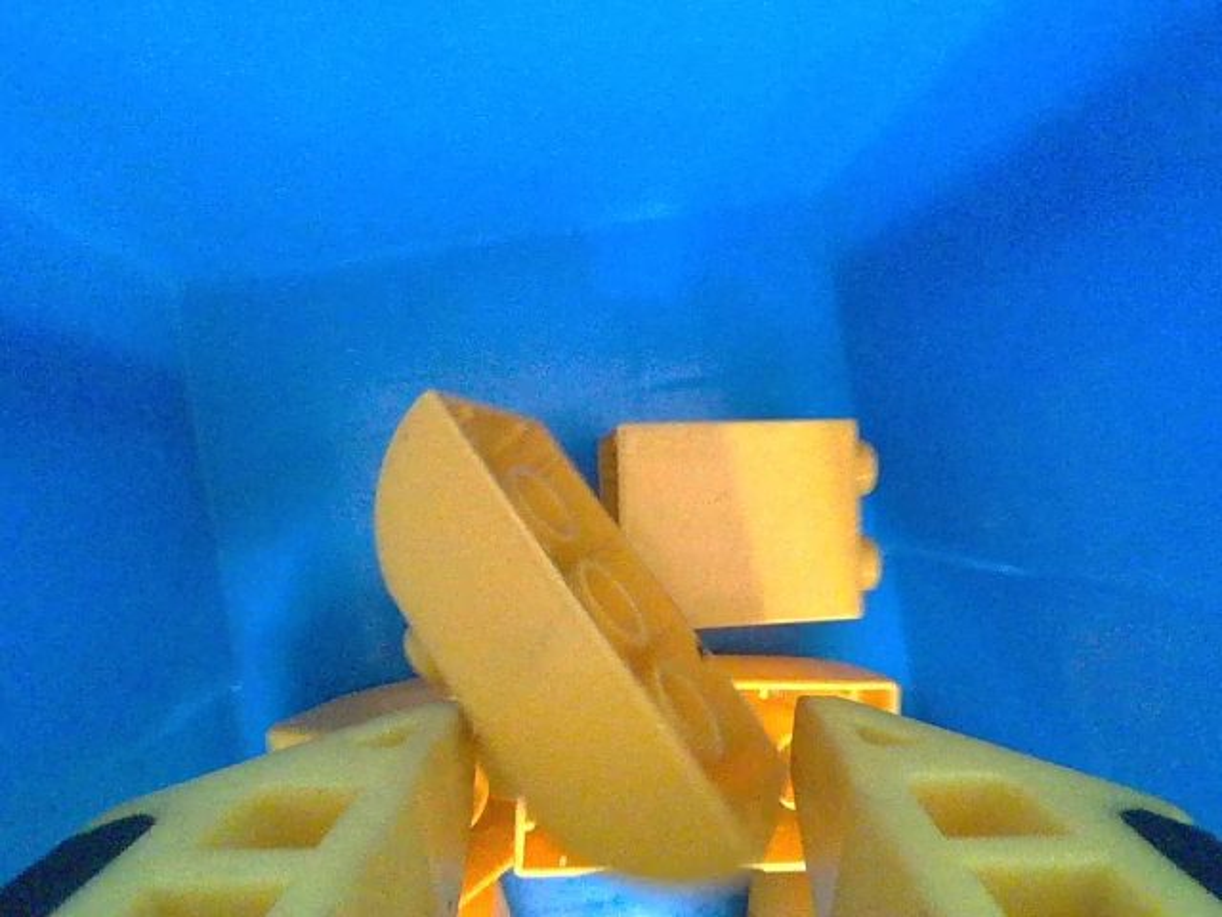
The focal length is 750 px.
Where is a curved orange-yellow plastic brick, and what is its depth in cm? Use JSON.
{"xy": [634, 749], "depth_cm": 7.3}
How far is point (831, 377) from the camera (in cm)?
14.7
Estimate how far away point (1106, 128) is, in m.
0.08
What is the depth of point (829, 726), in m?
0.08
